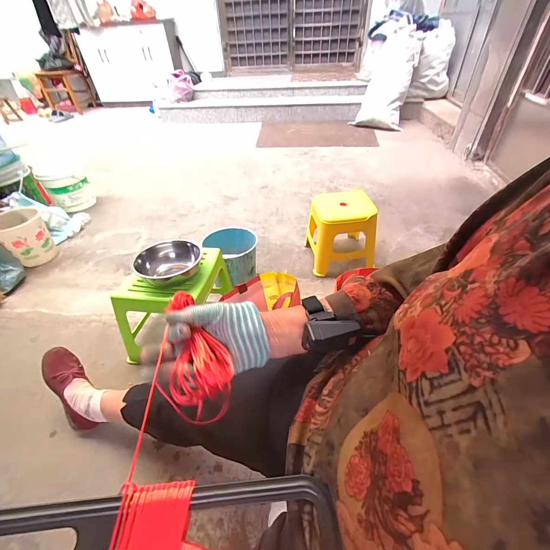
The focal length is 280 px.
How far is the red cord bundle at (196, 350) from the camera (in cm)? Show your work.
Edges: (185, 291), (187, 421)
Real span ≈ 15.4 cm
Span in pixels = √((187 − 185)² + (421 − 291)²) = 130 px
Distance from the camera = focal length × real span / span in pixels = 280 × 15.4 / 130 = 33.2 cm
